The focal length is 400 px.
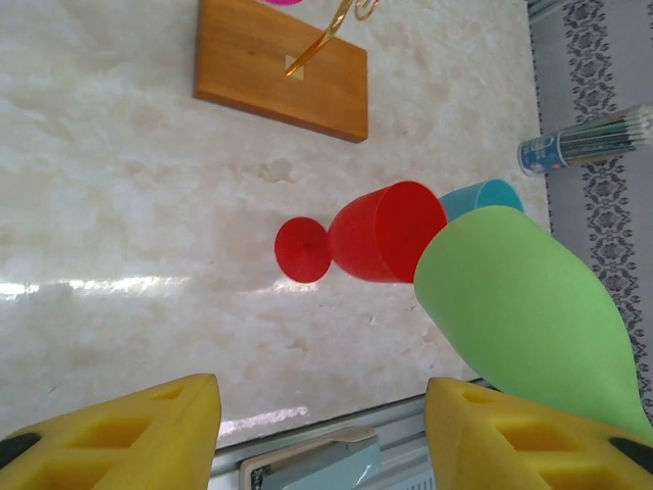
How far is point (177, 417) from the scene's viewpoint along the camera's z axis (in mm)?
70

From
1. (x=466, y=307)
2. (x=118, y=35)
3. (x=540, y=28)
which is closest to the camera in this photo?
(x=466, y=307)

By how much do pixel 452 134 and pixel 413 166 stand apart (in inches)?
4.46

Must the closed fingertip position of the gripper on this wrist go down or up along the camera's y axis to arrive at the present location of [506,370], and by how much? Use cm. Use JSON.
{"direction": "down", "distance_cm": 2.2}

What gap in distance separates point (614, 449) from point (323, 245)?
0.407 metres

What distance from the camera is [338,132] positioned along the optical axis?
1.571 ft

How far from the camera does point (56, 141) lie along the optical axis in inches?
12.99

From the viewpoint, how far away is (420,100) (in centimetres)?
59.3

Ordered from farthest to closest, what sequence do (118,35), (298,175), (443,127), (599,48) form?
(599,48)
(443,127)
(298,175)
(118,35)

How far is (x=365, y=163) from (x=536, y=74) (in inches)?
23.60

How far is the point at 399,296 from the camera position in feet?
1.727

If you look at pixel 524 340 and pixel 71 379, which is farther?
pixel 71 379

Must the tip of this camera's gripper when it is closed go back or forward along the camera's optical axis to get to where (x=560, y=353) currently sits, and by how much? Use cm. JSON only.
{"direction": "forward", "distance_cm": 7.5}

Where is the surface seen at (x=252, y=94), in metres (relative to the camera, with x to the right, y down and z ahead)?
(-0.069, -0.159, 0.414)

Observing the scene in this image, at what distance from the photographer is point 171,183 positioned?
379 millimetres

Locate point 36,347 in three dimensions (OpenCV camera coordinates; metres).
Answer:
(-0.220, 0.077, 0.308)

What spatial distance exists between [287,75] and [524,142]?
50.3cm

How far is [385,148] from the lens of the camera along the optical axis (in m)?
0.541

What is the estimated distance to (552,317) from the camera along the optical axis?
17.4 cm

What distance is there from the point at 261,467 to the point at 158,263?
218 millimetres

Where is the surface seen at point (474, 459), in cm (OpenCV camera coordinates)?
(2.6, 3.5, 6.6)

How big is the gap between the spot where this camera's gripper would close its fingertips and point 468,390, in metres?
0.032

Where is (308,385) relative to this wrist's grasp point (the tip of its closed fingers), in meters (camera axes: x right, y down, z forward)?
(-0.013, 0.115, 0.343)

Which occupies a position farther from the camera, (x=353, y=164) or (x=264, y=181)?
(x=353, y=164)

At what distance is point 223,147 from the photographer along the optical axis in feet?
1.353

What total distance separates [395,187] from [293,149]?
0.592 feet
